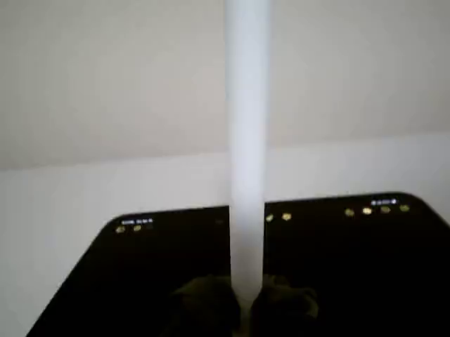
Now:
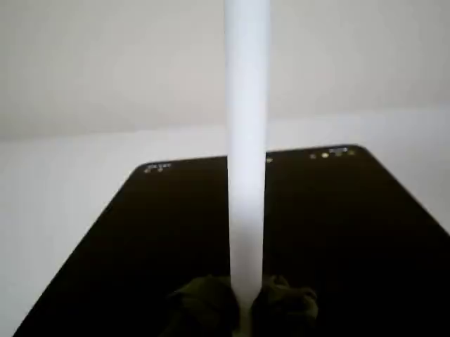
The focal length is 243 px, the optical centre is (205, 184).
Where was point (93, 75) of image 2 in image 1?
[66, 97]
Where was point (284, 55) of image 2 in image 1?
[295, 70]
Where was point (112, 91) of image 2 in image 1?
[90, 115]
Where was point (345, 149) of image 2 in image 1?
[394, 200]
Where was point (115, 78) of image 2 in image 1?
[93, 101]
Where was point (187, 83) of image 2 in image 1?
[178, 105]
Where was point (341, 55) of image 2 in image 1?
[366, 70]
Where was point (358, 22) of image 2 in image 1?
[386, 30]
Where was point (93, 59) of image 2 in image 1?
[65, 78]
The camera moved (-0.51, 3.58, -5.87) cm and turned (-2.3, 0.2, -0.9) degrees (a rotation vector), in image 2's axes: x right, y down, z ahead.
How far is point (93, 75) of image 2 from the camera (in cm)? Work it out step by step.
Match in image 1: (66, 97)
Lens distortion: small
With the camera's turn undone = (66, 97) rotated by (2.3, -0.2, 0.9) degrees = (64, 83)
Parallax in x = 64 - 93 = -29 px
Pixels from centre = 64 - 205 = -141 px
Depth = (focal length · move right - pixels from centre · move ahead) / parallax = (243 · (-0.51) - (-141) · (-5.87)) / (-29) = (-123.93 - 827.67) / (-29) = -951.6 / (-29) = 32.8 cm
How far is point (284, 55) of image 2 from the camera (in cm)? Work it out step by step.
Match in image 1: (295, 70)
Lens distortion: small
With the camera's turn undone = (295, 70) rotated by (2.3, -0.2, 0.9) degrees = (298, 59)
Parallax in x = 298 - 284 = 14 px
Pixels from centre = 298 - 205 = 93 px
Depth = (focal length · move right - pixels from centre · move ahead) / parallax = (243 · (-0.51) - 93 · (-5.87)) / 14 = (-123.93 - (-545.91)) / 14 = 421.98 / 14 = 30.1 cm
